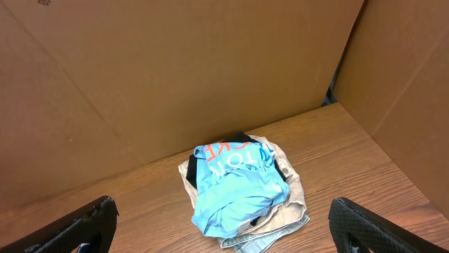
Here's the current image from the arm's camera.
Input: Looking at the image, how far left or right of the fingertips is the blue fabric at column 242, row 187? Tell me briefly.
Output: About 1.6 inches right.
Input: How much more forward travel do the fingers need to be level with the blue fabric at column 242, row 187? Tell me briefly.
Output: About 12.6 inches along the axis.
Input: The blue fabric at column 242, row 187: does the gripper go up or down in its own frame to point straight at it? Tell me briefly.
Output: It's down.
